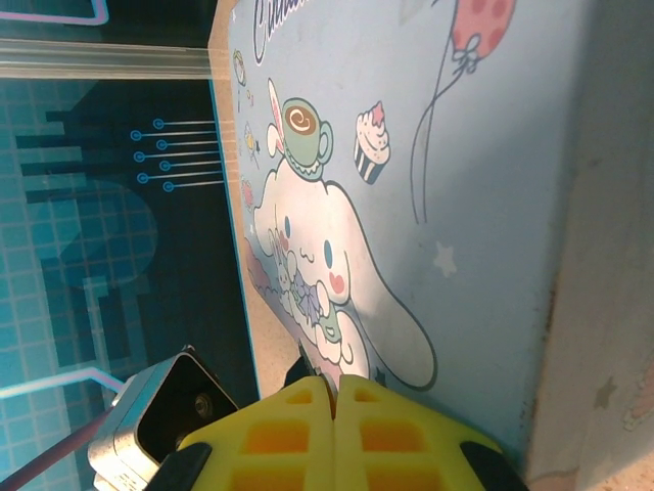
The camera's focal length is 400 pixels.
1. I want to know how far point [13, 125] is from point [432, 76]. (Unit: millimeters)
roughly 765 mm
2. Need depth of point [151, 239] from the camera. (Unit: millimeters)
roughly 688 mm
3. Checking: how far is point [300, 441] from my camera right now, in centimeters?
roughly 7.2 cm
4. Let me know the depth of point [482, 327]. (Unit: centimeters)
roughly 6.2 cm
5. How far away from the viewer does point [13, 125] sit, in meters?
roughly 0.613 m
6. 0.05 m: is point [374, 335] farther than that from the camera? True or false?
true
